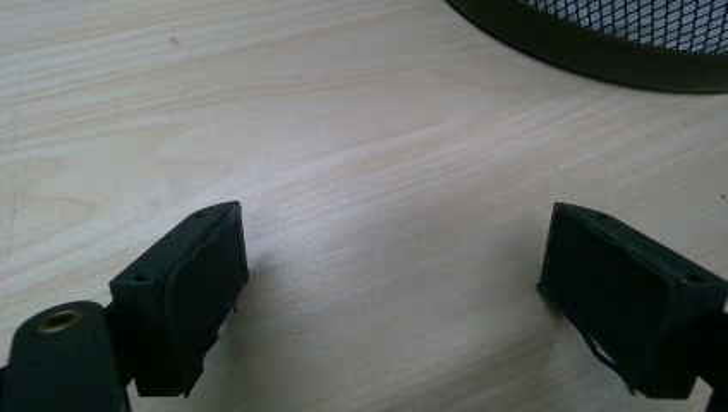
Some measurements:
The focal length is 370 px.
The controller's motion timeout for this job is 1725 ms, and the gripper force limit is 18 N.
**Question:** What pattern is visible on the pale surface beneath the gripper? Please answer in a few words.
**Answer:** Light wood grain

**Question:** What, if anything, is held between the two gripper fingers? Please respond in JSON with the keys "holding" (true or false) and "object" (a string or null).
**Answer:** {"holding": false, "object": null}

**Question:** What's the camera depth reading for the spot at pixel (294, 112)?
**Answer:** About 128 mm

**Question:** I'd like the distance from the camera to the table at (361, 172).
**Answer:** About 117 mm

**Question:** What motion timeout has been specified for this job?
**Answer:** The specified motion timeout is 1725 ms.

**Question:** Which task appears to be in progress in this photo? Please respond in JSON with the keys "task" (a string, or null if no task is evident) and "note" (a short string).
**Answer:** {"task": null, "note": "The open gripper is positioned over a bare area of the surface, and no specific task is evident."}

